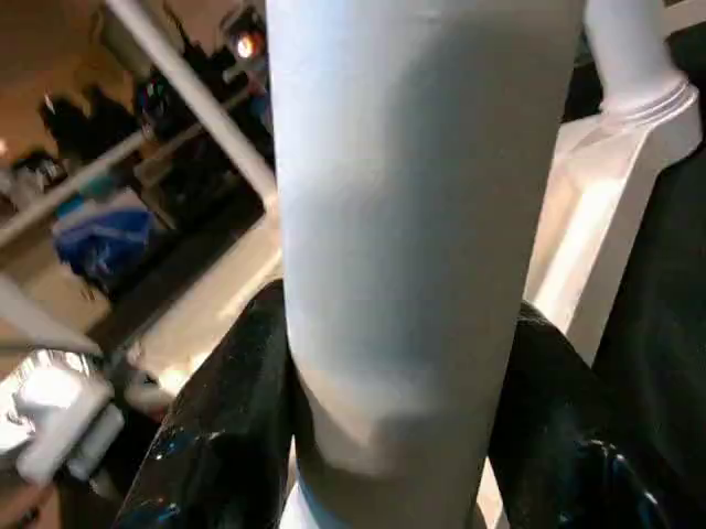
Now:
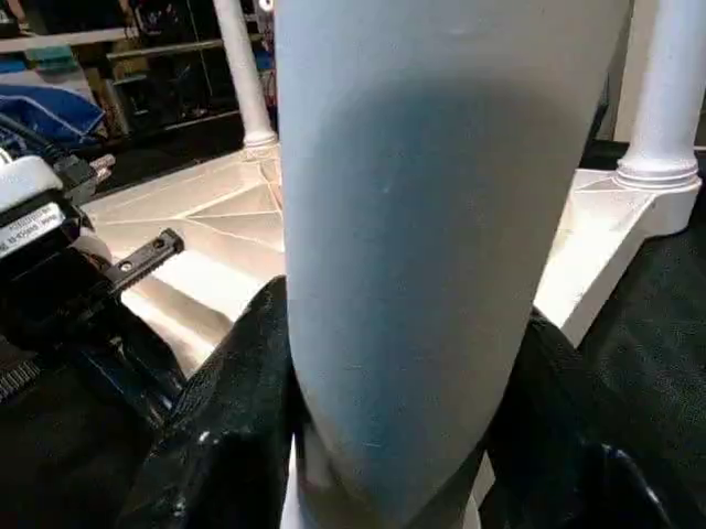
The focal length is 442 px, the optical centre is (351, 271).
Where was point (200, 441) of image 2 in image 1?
on the gripper
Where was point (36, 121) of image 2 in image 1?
[108, 243]
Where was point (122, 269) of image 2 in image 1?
hidden
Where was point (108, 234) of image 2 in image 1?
[181, 342]
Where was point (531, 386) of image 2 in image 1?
on the gripper
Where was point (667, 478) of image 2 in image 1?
on the gripper
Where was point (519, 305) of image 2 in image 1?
on the gripper
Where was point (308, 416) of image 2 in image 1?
on the gripper
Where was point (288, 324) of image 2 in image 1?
on the gripper
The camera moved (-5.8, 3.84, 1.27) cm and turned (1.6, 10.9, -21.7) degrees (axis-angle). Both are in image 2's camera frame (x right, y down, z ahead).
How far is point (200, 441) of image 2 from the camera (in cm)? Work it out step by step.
In image 1: it moves with the camera, so can't triangulate
Depth by eye ≈ 5.2 cm
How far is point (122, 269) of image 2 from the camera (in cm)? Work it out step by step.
In image 1: hidden, so can't triangulate
Depth by eye ≈ 21.9 cm
